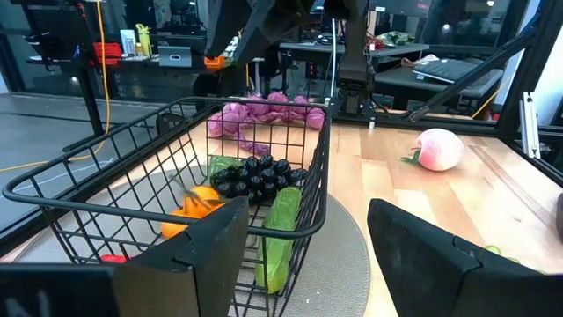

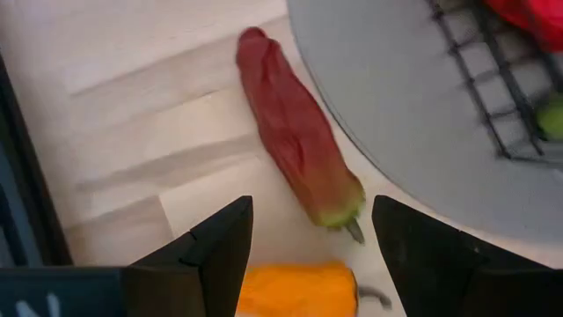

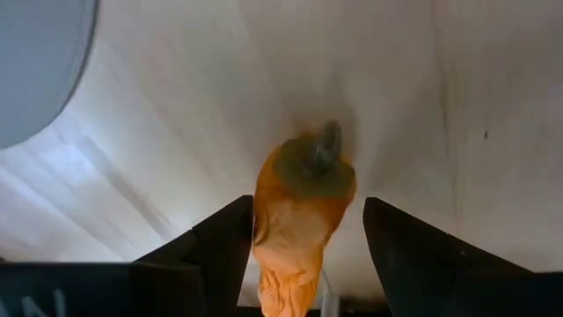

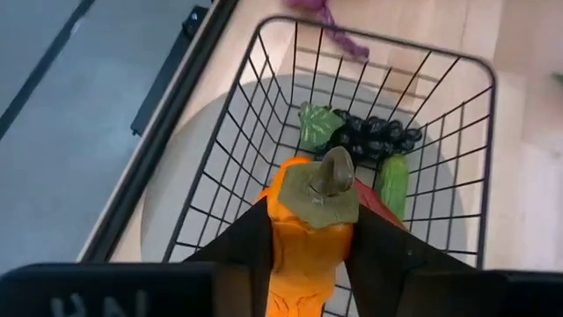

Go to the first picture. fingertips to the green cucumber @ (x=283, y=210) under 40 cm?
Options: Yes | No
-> Yes
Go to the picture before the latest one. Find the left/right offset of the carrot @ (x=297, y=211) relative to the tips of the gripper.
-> left by 0.6 cm
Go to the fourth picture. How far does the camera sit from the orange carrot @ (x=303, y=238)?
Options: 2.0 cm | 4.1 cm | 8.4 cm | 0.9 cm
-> 8.4 cm
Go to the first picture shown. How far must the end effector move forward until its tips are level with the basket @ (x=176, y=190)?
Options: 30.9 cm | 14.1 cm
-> 30.9 cm
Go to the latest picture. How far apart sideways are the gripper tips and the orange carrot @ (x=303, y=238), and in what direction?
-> left by 0.4 cm
